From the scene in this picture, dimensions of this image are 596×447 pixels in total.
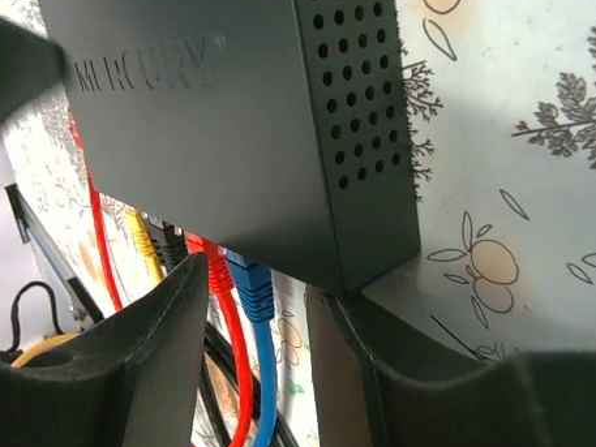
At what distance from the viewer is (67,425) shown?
0.05m

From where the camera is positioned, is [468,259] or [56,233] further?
[56,233]

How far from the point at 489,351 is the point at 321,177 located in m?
0.05

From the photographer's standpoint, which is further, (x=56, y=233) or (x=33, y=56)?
(x=56, y=233)

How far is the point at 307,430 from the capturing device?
0.20 meters

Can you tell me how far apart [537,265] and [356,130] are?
42mm

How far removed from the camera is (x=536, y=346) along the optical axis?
0.10m

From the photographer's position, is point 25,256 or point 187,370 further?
point 25,256

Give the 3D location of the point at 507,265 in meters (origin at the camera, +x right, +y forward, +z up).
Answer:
(0.041, 0.103, -0.008)

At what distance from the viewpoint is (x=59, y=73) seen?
0.15 m

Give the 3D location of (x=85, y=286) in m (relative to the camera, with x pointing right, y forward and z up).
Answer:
(-0.200, 0.470, -0.059)

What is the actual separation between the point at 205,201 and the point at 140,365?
74 mm

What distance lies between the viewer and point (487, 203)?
101mm

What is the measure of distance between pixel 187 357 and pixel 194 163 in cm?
5.3

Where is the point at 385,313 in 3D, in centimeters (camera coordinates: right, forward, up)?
(1.6, 10.0, -1.7)

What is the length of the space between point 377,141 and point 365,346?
0.138 feet

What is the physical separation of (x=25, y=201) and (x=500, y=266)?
2.039ft

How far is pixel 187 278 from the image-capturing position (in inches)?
4.66

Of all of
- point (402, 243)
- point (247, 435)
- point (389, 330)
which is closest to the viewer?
point (389, 330)

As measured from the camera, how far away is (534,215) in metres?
0.09

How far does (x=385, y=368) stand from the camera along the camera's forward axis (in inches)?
2.77

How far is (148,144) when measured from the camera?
0.509 feet

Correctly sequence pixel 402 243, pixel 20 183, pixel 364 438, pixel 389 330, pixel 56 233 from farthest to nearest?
1. pixel 20 183
2. pixel 56 233
3. pixel 402 243
4. pixel 389 330
5. pixel 364 438
